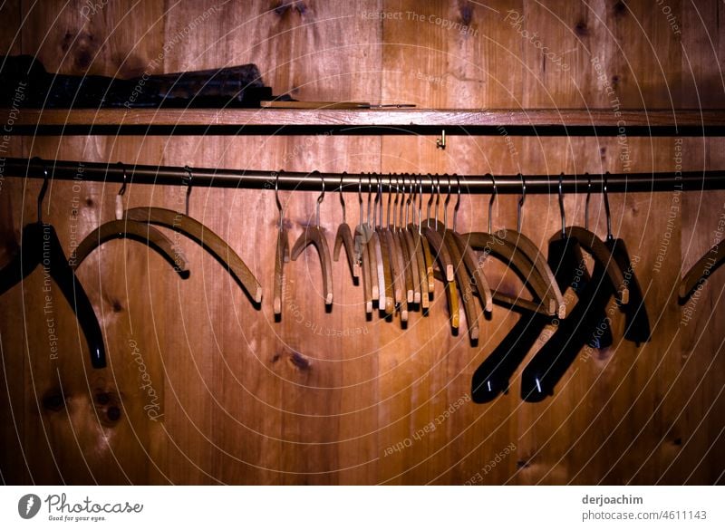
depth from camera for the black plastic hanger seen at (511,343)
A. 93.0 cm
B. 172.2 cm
A. 93.0 cm
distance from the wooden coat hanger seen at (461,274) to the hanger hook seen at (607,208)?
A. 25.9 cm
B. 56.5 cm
A. 25.9 cm
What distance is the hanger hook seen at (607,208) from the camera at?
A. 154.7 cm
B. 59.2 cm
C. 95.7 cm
C. 95.7 cm
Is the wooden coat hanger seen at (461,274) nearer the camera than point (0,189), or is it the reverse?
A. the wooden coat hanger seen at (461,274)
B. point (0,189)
A. the wooden coat hanger seen at (461,274)
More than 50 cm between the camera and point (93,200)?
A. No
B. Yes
B. Yes
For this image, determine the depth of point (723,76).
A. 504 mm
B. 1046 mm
B. 1046 mm
